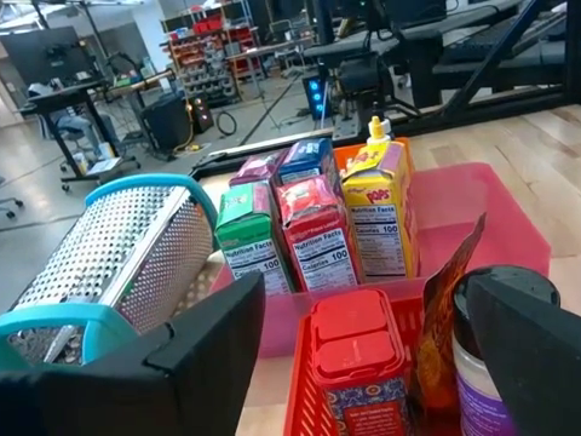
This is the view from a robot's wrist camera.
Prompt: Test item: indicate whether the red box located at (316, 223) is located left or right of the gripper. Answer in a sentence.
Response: With the gripper as reference, the red box located at (316, 223) sits to the left.

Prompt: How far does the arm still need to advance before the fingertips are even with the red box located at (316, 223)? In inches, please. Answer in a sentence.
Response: Moving straight along its axis, the tool tip reaches the level of the red box located at (316, 223) after 6.1 inches.

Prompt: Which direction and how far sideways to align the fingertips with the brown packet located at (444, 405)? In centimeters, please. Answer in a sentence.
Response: The arm's lateral step to align the jaws with the brown packet located at (444, 405) is 5.6 centimeters right.

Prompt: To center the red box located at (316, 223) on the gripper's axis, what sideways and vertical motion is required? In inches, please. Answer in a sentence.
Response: The alignment correction needed for the red box located at (316, 223) in the end effector's frame is 0.8 inches left and 1.5 inches down.

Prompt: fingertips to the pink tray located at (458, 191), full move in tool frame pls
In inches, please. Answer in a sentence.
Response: Using the gripper's own axes, the move from the fingertips to the pink tray located at (458, 191) is 4.9 inches right, 2.2 inches down and 12.0 inches forward.

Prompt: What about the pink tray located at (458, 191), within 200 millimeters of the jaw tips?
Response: No.

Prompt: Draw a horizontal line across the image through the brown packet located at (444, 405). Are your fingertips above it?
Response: Yes.

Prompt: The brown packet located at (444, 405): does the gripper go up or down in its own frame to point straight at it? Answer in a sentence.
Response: In the gripper's frame, the vertical direction toward the brown packet located at (444, 405) is down.

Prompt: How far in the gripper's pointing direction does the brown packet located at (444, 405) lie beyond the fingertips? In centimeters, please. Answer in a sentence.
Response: The forward distance from the fingertips along the gripper's axis to the brown packet located at (444, 405) is 8.2 centimeters.

